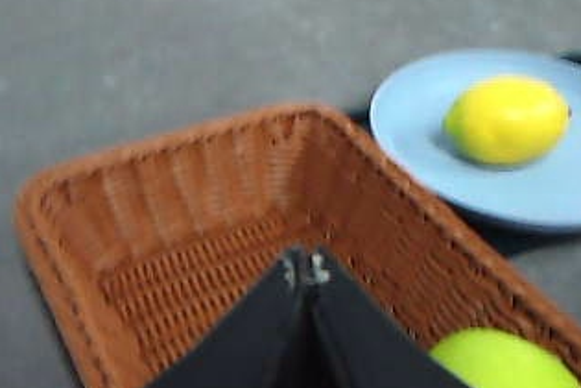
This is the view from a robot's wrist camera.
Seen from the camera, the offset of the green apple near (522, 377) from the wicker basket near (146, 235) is 17 cm to the right, 3 cm down and 15 cm back.
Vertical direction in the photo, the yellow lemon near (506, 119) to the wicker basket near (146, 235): down.
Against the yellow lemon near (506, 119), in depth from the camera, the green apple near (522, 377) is closer.
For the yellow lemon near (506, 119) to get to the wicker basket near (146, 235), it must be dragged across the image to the left.
